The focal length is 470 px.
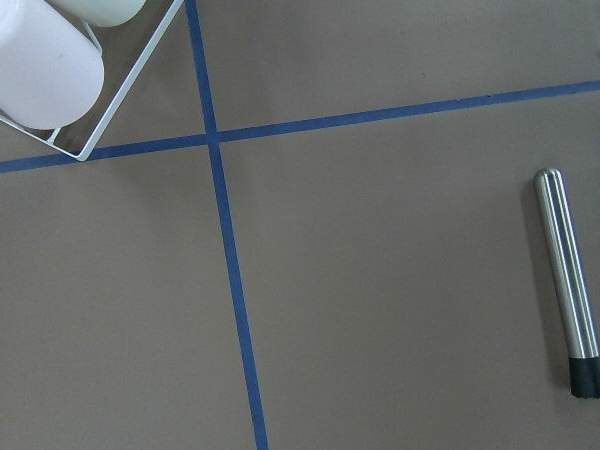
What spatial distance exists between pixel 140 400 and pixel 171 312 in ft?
0.248

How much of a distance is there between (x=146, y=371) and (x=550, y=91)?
45.5cm

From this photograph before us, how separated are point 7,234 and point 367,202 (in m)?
0.307

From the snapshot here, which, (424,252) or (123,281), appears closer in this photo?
(123,281)

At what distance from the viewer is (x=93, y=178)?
0.398 m

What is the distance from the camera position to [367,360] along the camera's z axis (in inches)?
16.10

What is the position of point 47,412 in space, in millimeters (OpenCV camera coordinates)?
(-205, 152, 377)

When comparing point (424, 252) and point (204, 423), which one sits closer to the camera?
point (204, 423)

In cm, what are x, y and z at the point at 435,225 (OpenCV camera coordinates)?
(12.4, 0.0, 42.7)

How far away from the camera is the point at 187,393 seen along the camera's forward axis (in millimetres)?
390

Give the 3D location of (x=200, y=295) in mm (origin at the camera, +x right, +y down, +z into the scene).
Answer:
(-85, 60, 399)

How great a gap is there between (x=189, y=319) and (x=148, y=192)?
0.115 m

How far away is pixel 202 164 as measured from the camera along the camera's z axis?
41.0 centimetres

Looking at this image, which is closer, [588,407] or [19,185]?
[19,185]

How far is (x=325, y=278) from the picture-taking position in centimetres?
41.2

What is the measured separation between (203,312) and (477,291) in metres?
0.247

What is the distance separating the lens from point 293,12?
432 millimetres

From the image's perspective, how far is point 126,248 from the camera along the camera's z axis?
396 mm

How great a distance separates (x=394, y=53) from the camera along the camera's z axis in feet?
1.440

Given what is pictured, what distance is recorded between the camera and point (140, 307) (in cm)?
39.2

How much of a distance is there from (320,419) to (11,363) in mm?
259
